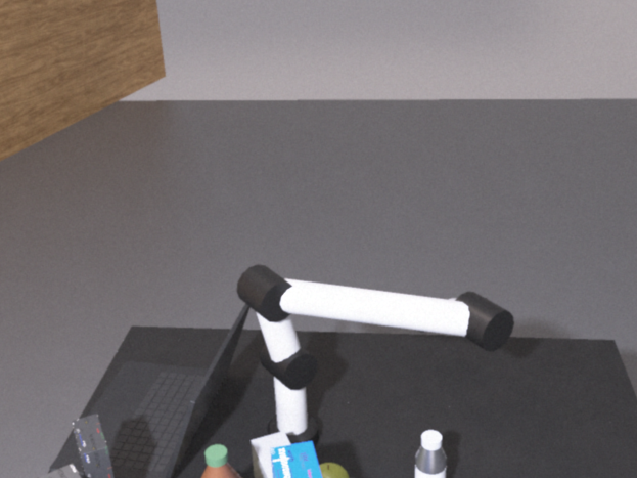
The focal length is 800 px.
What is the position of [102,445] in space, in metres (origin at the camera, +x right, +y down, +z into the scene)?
(-0.310, 0.297, 1.147)

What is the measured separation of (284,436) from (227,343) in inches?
7.25

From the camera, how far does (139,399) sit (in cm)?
151.3

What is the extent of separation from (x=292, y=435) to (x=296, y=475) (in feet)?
1.024

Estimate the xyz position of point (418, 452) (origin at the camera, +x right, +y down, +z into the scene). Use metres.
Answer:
(0.154, 0.329, 1.225)

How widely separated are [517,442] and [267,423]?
1.462 feet

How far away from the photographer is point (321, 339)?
1.691 metres

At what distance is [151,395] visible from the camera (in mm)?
1523

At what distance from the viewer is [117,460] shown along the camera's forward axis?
4.484 ft

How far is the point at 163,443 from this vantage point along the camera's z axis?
1.399 meters

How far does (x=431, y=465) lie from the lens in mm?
1209

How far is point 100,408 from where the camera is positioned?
1.493 m

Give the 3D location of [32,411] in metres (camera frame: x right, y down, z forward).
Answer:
(-0.938, 0.567, 2.617)

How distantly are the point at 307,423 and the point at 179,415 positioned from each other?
0.810 feet

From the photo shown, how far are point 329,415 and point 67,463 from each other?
0.465 m

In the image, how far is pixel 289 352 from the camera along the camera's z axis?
1294mm

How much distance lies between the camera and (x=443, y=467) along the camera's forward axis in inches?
47.94

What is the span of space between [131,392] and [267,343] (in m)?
0.388
